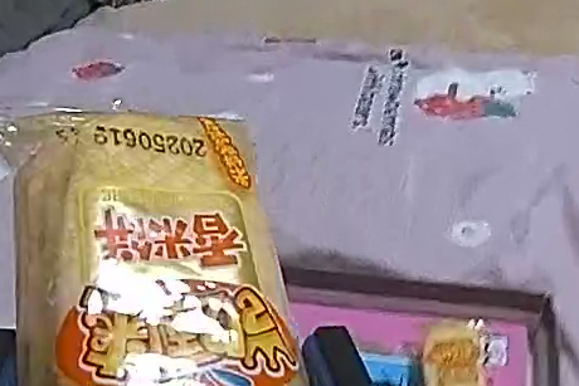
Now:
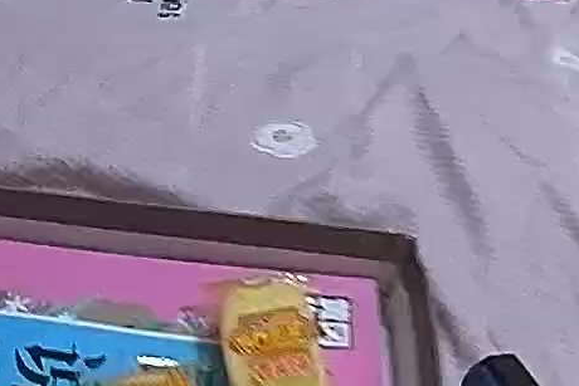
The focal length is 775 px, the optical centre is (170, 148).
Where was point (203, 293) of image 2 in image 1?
[415, 333]
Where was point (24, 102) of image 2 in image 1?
[285, 207]
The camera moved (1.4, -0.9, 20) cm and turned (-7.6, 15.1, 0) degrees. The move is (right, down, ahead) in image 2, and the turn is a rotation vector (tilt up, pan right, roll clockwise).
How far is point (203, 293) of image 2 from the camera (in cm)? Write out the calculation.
Match in image 1: (415, 333)
Lens distortion: too large to triangulate
Depth by eye: about 36.5 cm
